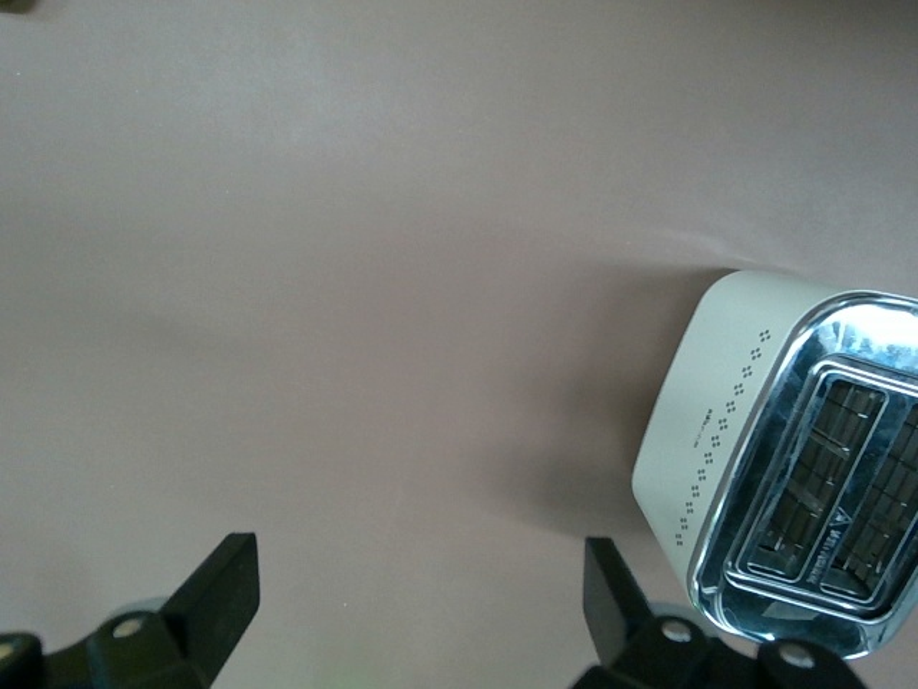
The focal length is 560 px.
### How far sideways must you move the gripper to be aligned with the toaster located at x=775, y=445? In mm, please. Answer in a sentence.
Centering the tool tip on the toaster located at x=775, y=445 calls for a sideways translation of 212 mm right.

